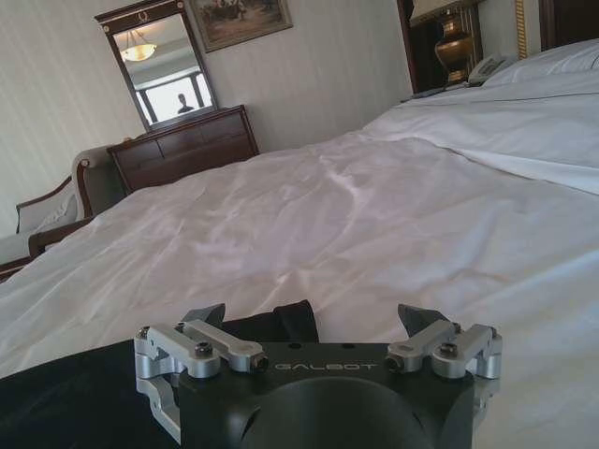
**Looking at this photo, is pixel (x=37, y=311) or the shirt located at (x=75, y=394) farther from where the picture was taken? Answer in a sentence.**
That's pixel (x=37, y=311).

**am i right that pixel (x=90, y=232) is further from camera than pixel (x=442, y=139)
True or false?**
true

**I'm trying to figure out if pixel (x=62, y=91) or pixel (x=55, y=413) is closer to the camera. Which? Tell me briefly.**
Going with pixel (x=55, y=413).

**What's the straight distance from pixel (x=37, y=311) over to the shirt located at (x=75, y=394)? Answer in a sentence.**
It comes to 36.8 cm.

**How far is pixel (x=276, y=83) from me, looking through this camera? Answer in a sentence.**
It's roughly 332.8 cm from the lens.

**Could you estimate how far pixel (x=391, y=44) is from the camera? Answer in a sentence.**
Its depth is about 328.6 cm.

